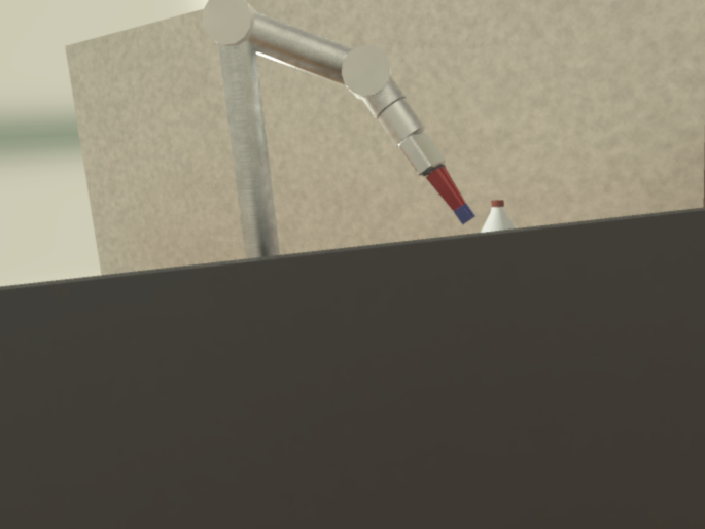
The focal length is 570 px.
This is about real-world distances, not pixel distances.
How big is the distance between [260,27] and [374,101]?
217 mm

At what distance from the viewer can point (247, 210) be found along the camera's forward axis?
3.176 feet

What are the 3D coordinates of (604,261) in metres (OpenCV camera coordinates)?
(0.226, -0.002, 0.519)

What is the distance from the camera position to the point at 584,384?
533 mm

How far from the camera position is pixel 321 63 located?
940mm

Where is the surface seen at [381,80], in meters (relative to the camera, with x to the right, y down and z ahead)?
(0.047, -0.299, 0.934)

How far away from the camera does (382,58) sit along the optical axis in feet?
3.04

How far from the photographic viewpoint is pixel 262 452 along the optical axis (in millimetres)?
478

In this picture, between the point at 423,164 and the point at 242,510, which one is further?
the point at 423,164

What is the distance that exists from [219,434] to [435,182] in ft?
1.99

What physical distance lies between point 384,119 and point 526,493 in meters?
0.63

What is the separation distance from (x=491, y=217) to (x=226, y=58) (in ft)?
2.42

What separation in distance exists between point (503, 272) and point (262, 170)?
0.57 metres

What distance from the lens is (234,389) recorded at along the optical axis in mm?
465

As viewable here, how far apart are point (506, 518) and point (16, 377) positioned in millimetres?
439

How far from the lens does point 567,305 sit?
517mm

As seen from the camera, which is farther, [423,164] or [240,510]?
[423,164]

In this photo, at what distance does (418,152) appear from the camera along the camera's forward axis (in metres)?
0.93

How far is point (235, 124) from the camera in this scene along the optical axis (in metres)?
0.95

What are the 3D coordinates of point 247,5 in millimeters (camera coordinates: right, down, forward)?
(-165, -406, 896)
